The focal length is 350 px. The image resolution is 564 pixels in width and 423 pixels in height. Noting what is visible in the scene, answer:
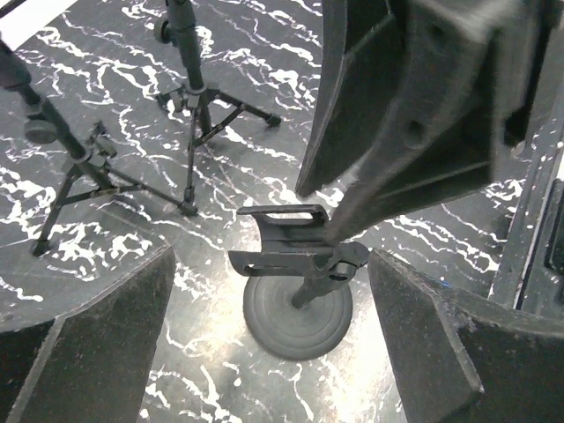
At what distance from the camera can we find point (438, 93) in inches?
3.81

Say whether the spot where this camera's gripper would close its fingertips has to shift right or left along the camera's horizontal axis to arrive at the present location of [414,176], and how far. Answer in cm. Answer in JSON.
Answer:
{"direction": "right", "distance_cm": 5.8}

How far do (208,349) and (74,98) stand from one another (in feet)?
1.22

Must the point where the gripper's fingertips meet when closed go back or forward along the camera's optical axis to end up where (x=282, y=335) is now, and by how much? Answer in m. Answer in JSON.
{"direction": "forward", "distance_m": 0.205}

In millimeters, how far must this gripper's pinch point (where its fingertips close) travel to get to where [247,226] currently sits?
253

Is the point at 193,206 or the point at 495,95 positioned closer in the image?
the point at 495,95

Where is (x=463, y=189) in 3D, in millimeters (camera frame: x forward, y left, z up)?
(153, -84, 11)

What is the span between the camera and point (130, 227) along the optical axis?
393 millimetres

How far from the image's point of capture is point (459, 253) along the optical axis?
0.40 m

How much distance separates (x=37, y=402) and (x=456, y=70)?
0.397 ft

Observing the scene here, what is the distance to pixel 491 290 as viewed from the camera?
0.39 meters

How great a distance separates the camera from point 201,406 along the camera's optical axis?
326 millimetres

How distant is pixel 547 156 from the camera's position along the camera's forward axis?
467 millimetres

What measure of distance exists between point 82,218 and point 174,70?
9.52 inches

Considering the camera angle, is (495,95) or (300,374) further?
(300,374)

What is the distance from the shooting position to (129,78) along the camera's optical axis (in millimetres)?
477

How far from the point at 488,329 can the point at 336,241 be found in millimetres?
102

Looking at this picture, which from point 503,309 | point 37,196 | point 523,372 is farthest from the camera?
point 37,196

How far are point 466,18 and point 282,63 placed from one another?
1.510 feet

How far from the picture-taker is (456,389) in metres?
0.08

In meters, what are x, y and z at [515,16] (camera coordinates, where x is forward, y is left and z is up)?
(0.075, -0.053, 0.044)

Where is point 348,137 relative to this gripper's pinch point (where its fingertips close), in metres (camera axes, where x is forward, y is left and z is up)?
(0.018, -0.037, 0.055)

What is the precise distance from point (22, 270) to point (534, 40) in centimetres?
45.2

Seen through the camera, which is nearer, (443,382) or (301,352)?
(443,382)

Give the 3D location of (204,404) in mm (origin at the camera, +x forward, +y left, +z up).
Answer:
(327, 68, -182)

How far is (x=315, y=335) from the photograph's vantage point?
14.03 inches

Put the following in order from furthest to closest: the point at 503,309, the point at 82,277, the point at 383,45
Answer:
the point at 82,277 > the point at 383,45 > the point at 503,309
